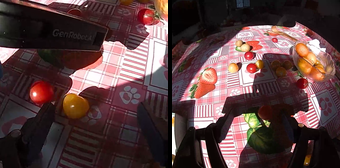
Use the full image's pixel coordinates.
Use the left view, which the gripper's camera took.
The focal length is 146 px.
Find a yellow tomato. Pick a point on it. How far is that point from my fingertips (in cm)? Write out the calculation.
Where the fingertips would meet: pixel (96, 107), depth ≈ 12.9 cm
Yellow tomato: pixel (75, 105), depth ≈ 10.9 cm
Ahead = object depth - fingertip depth = 10.9 - 12.9 = -2.0 cm
Right of the fingertips ≈ -1.6 cm
Down from the fingertips ≈ -0.7 cm
Total distance = sqrt(ahead^2 + right^2 + down^2) = sqrt((-2.0)^2 + (-1.6)^2 + (-0.7)^2) = 2.7 cm
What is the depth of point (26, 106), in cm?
12.4
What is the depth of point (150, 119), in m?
0.080
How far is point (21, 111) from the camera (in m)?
0.121
